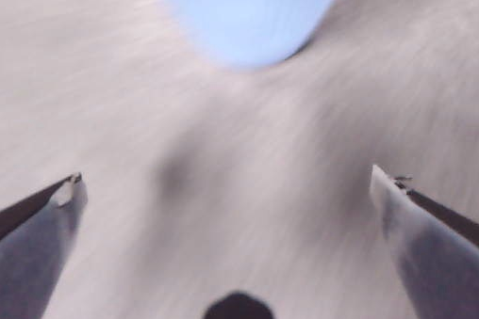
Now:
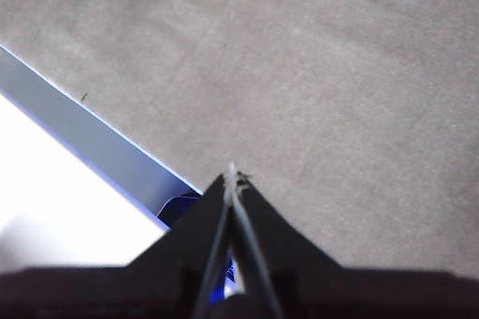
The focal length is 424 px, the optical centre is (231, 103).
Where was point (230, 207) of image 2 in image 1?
on the gripper
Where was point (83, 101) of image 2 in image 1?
out of view
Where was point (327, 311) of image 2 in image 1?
on the gripper
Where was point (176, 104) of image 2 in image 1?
out of view
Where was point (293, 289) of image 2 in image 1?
on the gripper
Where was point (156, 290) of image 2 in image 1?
on the gripper
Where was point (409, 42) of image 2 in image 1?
[279, 202]
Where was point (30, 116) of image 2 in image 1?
out of view
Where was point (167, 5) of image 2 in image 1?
out of view
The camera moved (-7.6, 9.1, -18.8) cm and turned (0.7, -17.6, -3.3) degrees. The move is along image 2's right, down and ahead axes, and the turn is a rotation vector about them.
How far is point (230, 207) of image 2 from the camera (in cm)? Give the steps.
Same point in image 1: it moves with the camera, so can't triangulate
Depth ≈ 11.1 cm
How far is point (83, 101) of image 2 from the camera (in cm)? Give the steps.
Same point in image 1: out of view, so can't triangulate
Depth ≈ 42.0 cm
